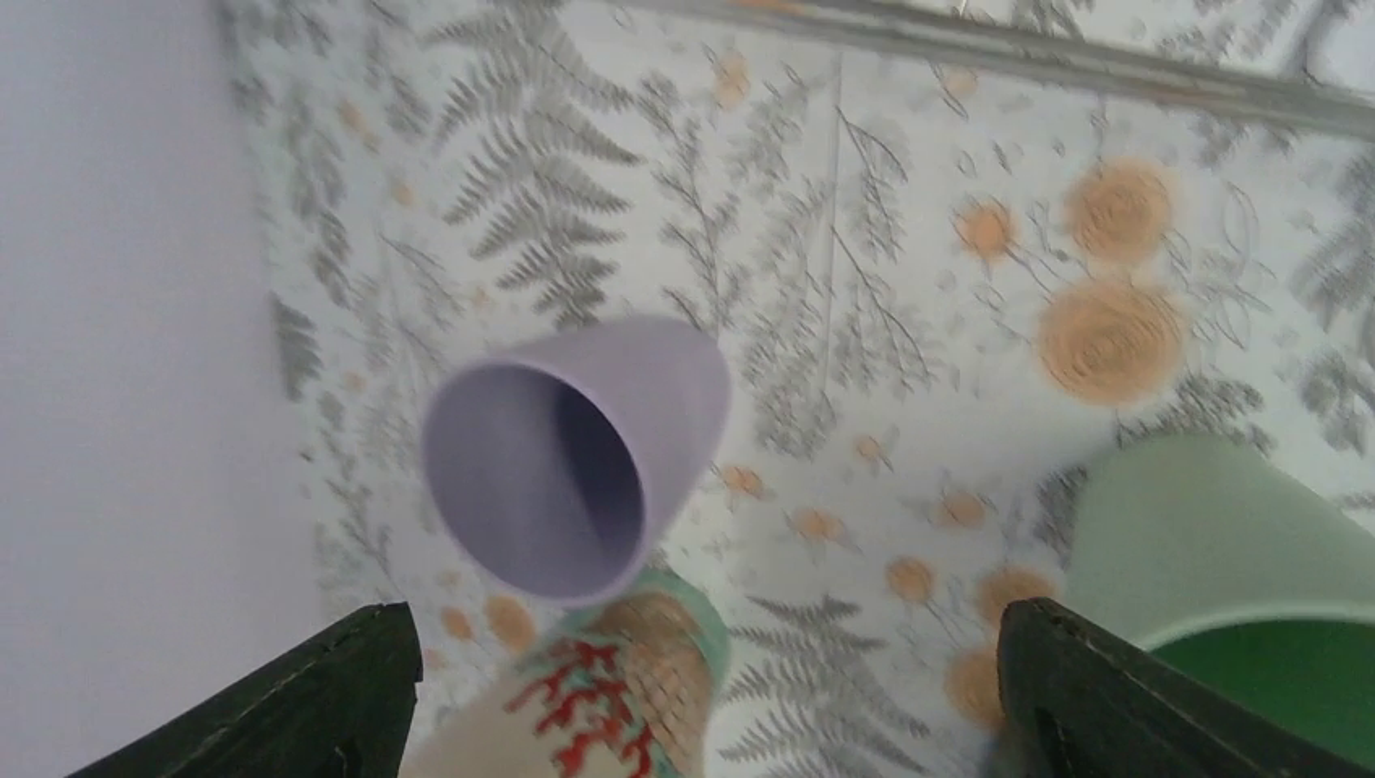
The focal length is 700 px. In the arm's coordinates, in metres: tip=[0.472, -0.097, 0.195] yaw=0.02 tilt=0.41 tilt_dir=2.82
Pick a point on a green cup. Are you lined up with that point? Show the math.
Green cup: pixel (1220, 563)
Going straight down, the gripper lands at: (893, 340)
Error right in the image ≈ 0.078 m
Error up in the image ≈ -0.014 m
Image right, in the arm's axes = (cos(yaw), sin(yaw)) = (cos(0.02), sin(0.02)) = (1.000, 0.020)
Image up, in the arm's axes = (-sin(yaw), cos(yaw)) = (-0.020, 1.000)
Move = error right × image right + error up × image up = 0.078 × (1.000, 0.020) + (-0.014) × (-0.020, 1.000) = (0.078, -0.012) m
Target = tip + move = (0.472, -0.097) + (0.078, -0.012) = (0.550, -0.109) m
Distance to move = √(0.078² + (-0.012)²) = 0.079 m
Lined up (within 0.02 m)? 0.079 ≥ 0.02, so no
